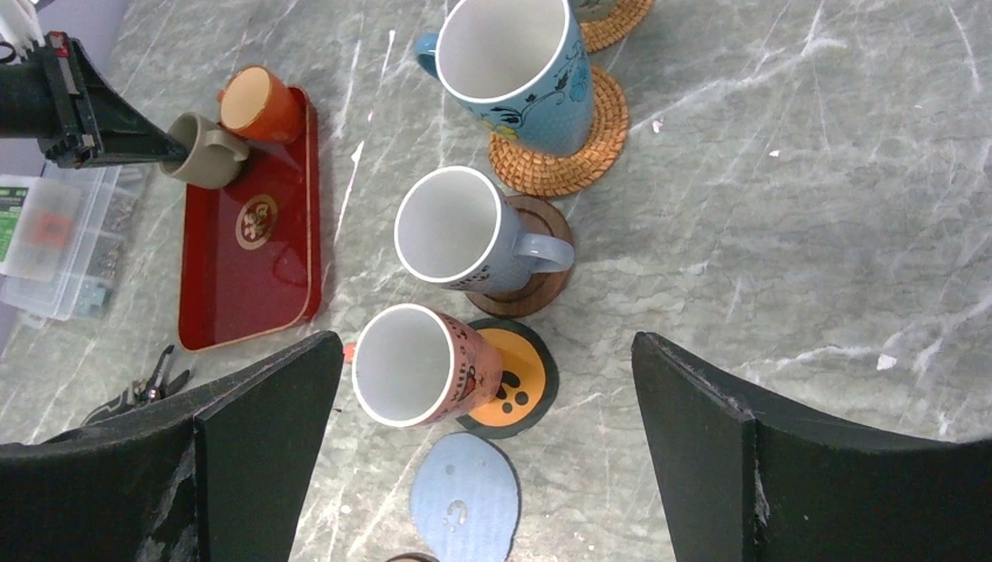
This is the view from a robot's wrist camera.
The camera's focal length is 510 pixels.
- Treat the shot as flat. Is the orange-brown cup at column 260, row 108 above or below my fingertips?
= above
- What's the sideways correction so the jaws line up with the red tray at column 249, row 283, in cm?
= left by 23.6
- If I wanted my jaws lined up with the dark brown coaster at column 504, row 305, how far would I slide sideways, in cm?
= right by 0.5
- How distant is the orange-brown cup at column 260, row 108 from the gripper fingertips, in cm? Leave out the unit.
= 39.4
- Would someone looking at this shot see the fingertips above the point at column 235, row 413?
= yes
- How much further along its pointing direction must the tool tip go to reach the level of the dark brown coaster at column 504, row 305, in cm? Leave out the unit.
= 13.5
